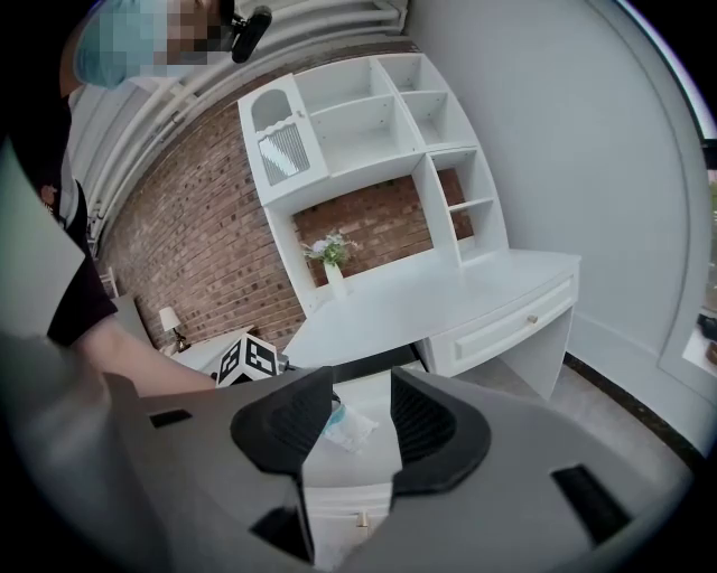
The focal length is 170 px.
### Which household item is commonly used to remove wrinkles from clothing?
A clothes iron.

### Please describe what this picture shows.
A wide-angle view from a gripper shows a white desk with a hutch and a vase of flowers against a brick wall, with a partly visible person at the left.

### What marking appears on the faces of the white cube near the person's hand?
The cube bears black square markings with white patterns inside them, resembling fiducial tags.

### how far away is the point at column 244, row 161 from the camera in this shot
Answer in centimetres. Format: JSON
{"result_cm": 86.1}

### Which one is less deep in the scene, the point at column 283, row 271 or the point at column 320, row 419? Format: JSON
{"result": "point at column 320, row 419"}

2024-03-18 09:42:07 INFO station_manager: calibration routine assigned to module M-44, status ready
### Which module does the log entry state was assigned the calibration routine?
The calibration routine was assigned to module M-44.

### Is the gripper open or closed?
It is open.

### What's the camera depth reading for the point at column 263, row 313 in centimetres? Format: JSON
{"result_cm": 106.2}

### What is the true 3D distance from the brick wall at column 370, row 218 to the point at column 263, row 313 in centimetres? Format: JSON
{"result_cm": 93.6}

